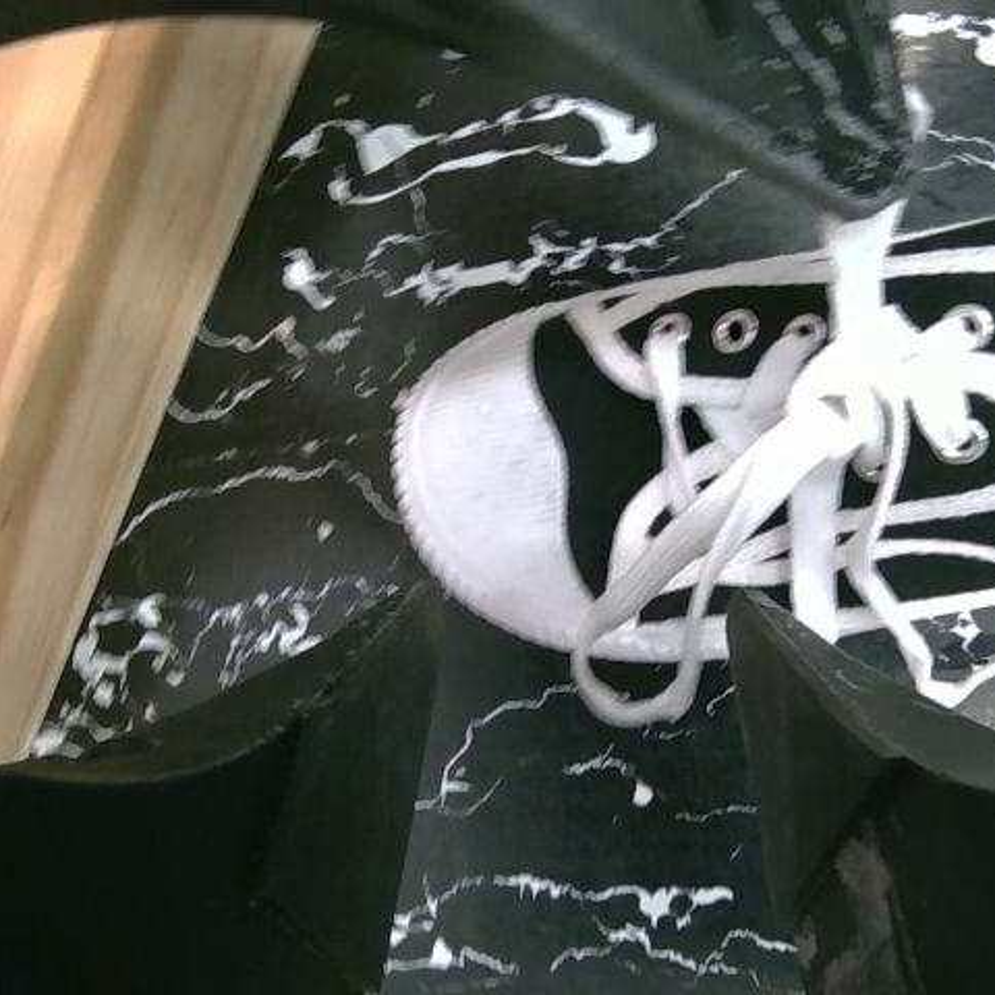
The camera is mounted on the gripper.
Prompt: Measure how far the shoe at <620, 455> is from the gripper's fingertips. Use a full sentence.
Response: The shoe at <620, 455> is located 0.049 m from the end effector's fingertips.

